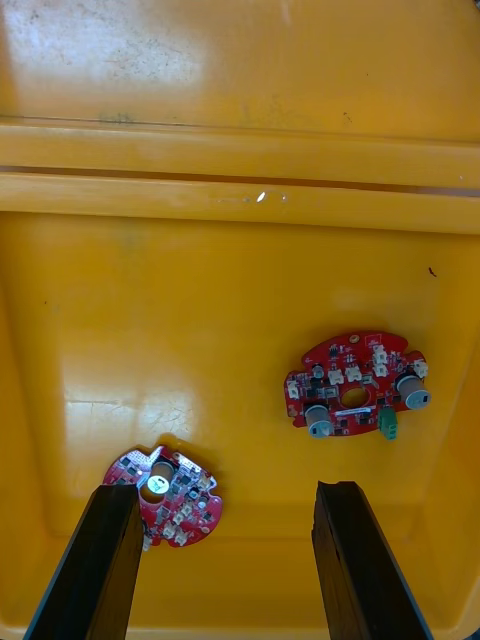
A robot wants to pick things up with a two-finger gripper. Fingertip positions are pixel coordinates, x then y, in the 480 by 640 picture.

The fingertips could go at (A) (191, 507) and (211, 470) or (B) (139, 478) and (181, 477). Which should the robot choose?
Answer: B

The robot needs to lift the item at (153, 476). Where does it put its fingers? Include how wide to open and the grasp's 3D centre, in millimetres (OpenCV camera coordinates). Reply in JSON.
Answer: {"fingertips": [[133, 473], [186, 481]], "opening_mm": 38, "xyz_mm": [-50, 119, 278]}

